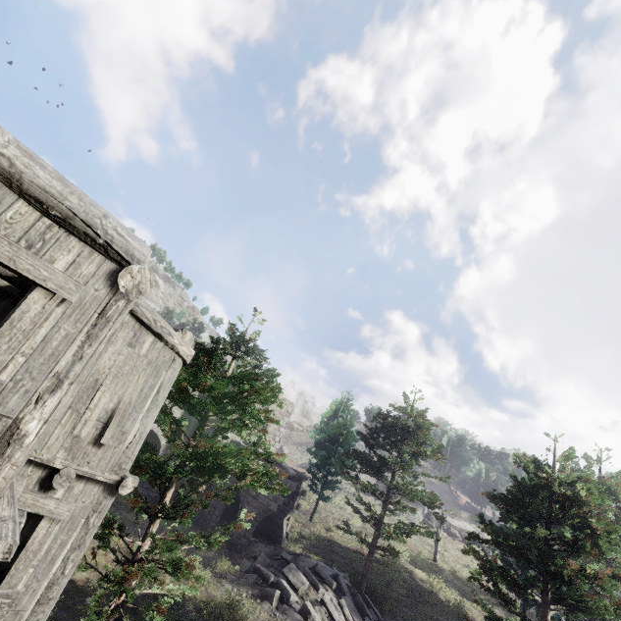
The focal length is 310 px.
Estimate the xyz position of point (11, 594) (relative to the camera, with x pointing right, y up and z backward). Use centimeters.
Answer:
(-445, -423, -462)

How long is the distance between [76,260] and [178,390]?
6.58m

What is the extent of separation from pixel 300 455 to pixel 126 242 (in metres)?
66.5

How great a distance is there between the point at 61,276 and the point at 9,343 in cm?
80

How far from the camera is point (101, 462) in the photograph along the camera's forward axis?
5.59m

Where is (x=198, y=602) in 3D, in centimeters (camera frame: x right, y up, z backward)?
(-428, -1118, -1190)

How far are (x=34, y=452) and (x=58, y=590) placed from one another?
7.85ft

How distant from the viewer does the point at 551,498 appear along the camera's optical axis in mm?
11503

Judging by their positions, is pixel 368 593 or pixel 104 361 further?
pixel 368 593

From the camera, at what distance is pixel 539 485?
11.4 m

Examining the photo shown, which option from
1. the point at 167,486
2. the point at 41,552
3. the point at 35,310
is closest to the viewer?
the point at 35,310

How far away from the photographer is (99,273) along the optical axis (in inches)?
145

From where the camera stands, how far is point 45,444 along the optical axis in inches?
196

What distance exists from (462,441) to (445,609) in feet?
213

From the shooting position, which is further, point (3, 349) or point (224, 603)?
point (224, 603)

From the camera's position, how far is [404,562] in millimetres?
24730

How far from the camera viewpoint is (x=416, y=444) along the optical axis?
19.1 m

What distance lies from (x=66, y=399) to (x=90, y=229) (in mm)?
1927

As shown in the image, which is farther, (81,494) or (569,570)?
(569,570)

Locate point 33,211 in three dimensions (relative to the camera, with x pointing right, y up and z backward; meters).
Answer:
(-2.88, 1.03, -3.26)

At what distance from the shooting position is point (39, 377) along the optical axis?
3199 millimetres

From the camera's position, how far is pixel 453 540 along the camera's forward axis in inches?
1700

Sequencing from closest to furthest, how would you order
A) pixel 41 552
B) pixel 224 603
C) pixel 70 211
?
pixel 70 211
pixel 41 552
pixel 224 603
